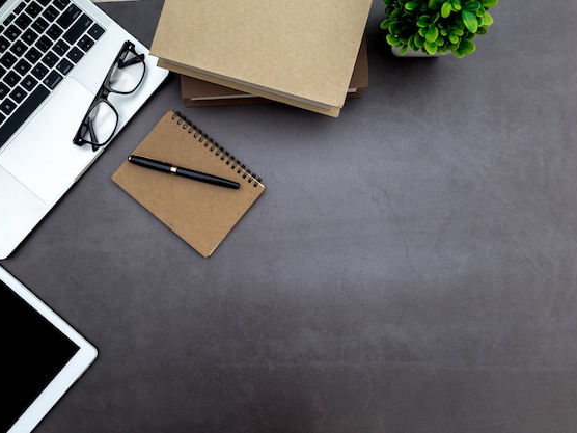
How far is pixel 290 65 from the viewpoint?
76cm

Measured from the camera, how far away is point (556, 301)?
0.86 meters

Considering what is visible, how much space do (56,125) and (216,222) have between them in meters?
0.30

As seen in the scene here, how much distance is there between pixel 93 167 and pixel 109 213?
0.08 m

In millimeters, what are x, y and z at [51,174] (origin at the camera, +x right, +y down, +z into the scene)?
(-380, -67, 816)

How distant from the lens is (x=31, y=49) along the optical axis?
0.81 meters

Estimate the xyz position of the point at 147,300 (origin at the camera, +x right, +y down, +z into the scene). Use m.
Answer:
(-0.23, 0.14, 0.84)

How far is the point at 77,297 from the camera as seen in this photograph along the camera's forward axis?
2.73 ft

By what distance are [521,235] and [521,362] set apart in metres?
0.21

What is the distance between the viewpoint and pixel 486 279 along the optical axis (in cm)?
86

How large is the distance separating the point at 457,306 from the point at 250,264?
35 cm

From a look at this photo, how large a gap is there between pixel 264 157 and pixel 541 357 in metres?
0.56

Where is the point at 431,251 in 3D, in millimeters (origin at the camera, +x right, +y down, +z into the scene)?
(237, 59, 858)

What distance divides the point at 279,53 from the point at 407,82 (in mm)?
239

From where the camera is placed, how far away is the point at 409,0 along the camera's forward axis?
72cm

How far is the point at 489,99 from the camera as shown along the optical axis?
0.87 metres

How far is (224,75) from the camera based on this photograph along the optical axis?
761 mm

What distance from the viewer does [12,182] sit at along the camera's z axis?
0.81 meters
